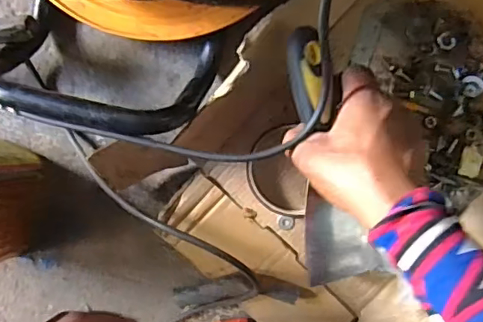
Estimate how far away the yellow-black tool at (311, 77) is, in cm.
40.0
